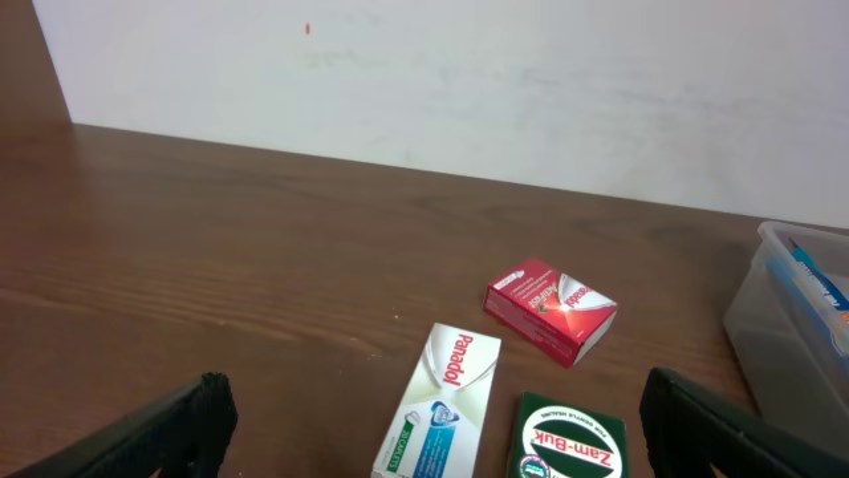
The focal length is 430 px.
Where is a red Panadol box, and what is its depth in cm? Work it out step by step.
Position in the image: (549, 307)
Edges: (505, 275), (597, 339)
Size in pixels = √((597 - 505)² + (339 - 275)²) = 112 px
Actual size ≈ 8.8 cm
Distance from the camera = focal length × actual size / size in pixels = 430 × 8.8 / 112 = 33.8 cm
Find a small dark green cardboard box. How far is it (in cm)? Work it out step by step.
Position in the image: (571, 444)
Edges: (514, 434), (625, 434)
Size in pixels = 625 - 514 = 111 px
Actual size ≈ 6.8 cm
Distance from the camera = focal length × actual size / size in pixels = 430 × 6.8 / 111 = 26.3 cm
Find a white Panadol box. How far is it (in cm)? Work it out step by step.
Position in the image: (429, 450)
Edges: (402, 399), (483, 417)
Size in pixels = √((483 - 402)² + (417 - 399)²) = 83 px
Actual size ≈ 4.9 cm
Distance from the camera = focal length × actual size / size in pixels = 430 × 4.9 / 83 = 25.4 cm
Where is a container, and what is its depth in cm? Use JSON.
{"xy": [785, 324], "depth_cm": 30.2}
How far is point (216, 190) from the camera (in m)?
0.504
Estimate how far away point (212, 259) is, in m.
0.394
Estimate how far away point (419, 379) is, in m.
0.272
